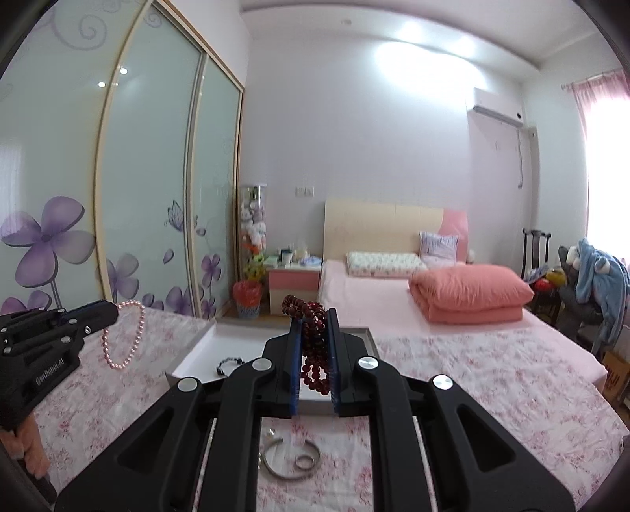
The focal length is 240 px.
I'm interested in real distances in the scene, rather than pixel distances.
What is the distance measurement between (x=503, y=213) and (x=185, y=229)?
3140 mm

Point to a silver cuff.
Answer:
(289, 459)

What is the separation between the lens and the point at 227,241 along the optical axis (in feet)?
7.135

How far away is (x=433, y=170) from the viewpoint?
2141mm

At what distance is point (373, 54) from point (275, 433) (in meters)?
3.020

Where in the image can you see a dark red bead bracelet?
(313, 339)

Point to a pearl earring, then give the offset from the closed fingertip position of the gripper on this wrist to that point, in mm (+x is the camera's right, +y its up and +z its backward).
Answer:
(271, 433), offset (-55, -182, -107)

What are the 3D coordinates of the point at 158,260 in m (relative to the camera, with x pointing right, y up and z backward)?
(-0.921, -0.031, -1.223)

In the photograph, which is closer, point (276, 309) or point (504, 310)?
point (504, 310)

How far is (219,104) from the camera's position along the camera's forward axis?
167.3cm

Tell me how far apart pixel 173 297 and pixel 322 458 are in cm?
148.6

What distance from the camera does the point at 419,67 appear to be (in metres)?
1.904

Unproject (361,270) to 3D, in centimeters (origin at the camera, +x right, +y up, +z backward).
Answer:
(36.0, -11.2, -184.9)

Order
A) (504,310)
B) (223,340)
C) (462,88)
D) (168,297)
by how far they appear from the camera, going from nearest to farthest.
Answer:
(223,340) < (504,310) < (168,297) < (462,88)

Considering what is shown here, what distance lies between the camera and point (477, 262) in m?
2.276

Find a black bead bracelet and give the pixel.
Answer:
(229, 364)

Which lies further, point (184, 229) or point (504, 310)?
point (184, 229)

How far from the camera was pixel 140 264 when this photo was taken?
1053 millimetres

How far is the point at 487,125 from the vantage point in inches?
77.26

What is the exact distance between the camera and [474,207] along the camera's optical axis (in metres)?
2.173

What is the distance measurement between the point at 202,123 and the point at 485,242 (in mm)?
2976
